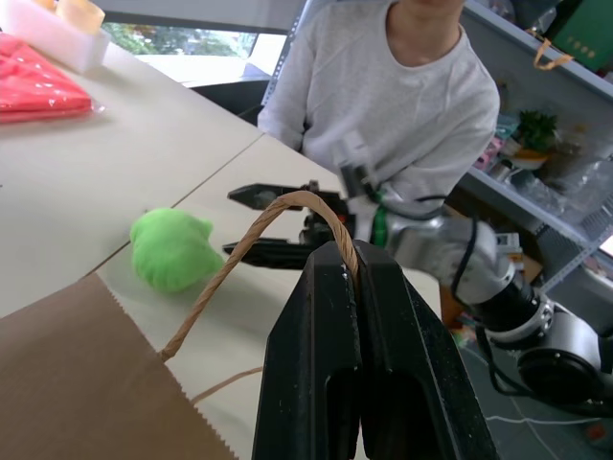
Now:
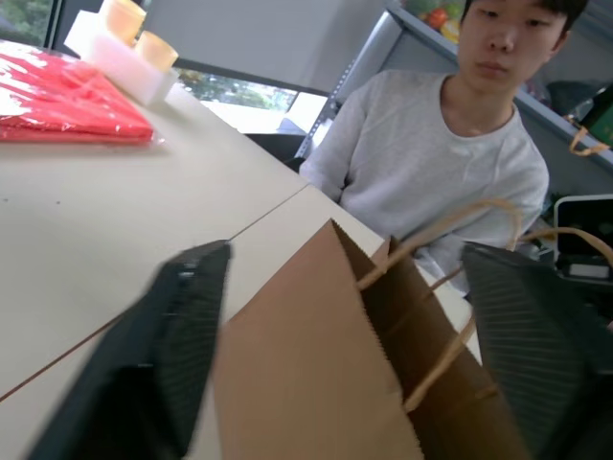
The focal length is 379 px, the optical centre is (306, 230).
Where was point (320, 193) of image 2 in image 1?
[276, 141]
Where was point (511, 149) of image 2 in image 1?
[461, 73]
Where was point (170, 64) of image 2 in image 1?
[98, 25]
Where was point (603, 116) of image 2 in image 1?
[566, 25]
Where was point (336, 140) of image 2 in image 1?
[289, 84]
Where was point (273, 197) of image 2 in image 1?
[225, 152]
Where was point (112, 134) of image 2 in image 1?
[47, 109]
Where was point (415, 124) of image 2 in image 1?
[364, 58]
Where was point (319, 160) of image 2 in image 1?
[274, 107]
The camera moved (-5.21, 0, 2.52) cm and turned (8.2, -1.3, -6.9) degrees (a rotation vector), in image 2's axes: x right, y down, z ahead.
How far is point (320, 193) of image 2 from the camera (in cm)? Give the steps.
Match in image 1: (276, 141)
Lens distortion: small
Corrected for the turn = (276, 141) rotated by (-8.2, 1.3, 6.9) degrees = (293, 194)
Disparity in x = 293 - 320 = -27 px
Pixels from centre = 293 - 306 = -13 px
Depth = (focal length × move right - pixels from centre × move ahead) / disparity = (379 × (-5.21) - (-13) × 2.52) / (-27) = (-1974.59 - (-32.76)) / (-27) = -1941.83 / (-27) = 71.9 cm
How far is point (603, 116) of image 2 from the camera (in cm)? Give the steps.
Match in image 1: (566, 25)
Lens distortion: too large to triangulate
Depth by eye ≈ 124.5 cm
